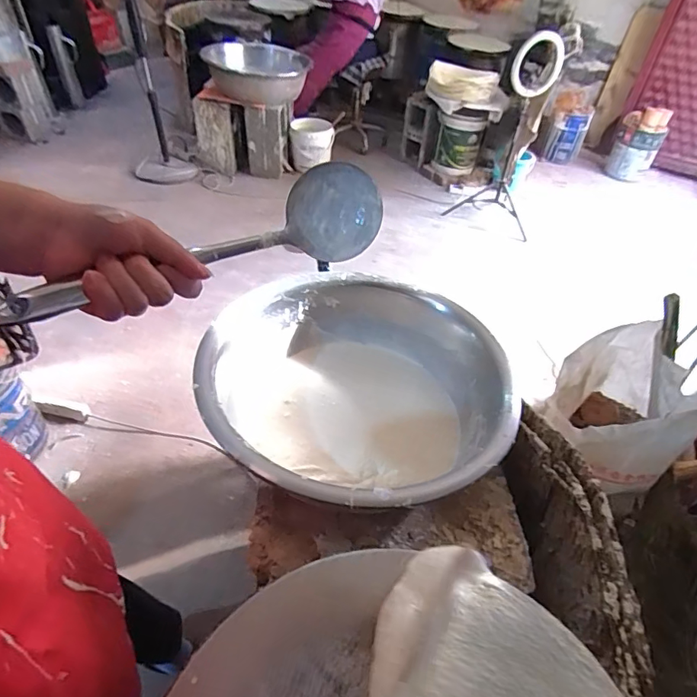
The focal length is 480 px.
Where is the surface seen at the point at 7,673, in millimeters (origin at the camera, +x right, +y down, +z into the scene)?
(-288, 275, 387)

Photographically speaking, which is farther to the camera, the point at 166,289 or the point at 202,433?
the point at 202,433

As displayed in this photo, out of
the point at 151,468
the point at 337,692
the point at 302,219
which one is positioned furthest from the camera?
the point at 151,468

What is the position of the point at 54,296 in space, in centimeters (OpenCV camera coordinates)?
(-20.6, -3.5, 34.3)

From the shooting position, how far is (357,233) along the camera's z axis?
0.493 meters

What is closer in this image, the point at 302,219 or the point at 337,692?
the point at 337,692

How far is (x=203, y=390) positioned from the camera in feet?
2.300

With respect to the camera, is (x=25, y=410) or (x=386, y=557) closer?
(x=386, y=557)

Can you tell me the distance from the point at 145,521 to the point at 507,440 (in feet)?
3.690

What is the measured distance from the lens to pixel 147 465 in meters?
1.505

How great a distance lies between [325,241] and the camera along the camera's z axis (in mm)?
496

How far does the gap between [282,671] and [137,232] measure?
35.4 cm

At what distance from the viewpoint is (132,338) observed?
191.7 cm

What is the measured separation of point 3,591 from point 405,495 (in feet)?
1.373

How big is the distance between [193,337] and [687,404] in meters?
1.656

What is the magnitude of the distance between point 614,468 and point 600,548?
0.409 m

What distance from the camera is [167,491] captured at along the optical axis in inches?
56.86

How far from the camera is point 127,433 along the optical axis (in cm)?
157.9

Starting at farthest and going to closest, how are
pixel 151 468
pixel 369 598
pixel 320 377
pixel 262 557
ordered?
pixel 151 468 → pixel 320 377 → pixel 262 557 → pixel 369 598

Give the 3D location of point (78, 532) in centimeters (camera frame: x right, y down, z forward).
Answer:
(-35.2, 24.2, 61.2)

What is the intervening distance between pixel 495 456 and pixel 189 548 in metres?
1.002

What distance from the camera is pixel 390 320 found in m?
0.991

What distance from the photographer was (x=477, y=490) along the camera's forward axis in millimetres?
800
